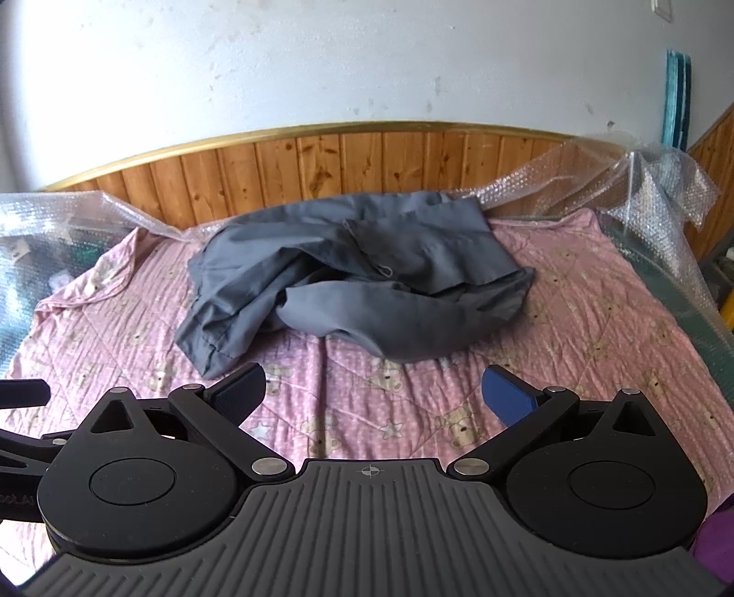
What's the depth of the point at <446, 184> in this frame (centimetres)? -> approximately 78.3 cm
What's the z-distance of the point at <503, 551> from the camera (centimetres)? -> approximately 3.6 cm
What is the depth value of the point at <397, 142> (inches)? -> approximately 28.1 in
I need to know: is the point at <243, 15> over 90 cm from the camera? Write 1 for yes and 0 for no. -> 0
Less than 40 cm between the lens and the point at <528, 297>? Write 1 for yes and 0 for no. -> 0
